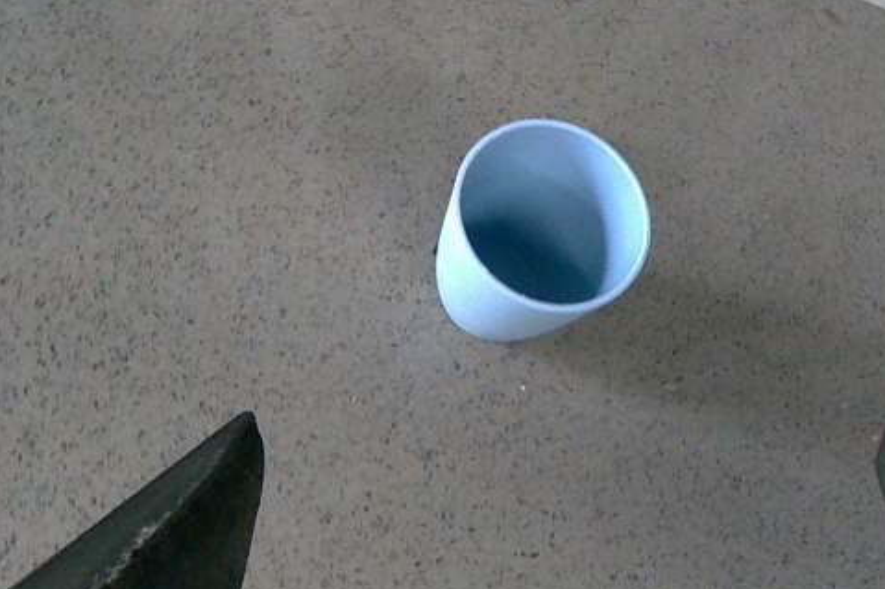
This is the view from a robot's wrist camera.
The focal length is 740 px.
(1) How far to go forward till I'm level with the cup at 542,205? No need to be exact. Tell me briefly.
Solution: 0.24 meters along the approach axis.
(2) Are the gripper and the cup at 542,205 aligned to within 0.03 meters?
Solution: no
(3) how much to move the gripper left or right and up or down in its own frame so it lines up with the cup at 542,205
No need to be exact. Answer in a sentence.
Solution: Shift 0.01 meters right and 0.07 meters down.
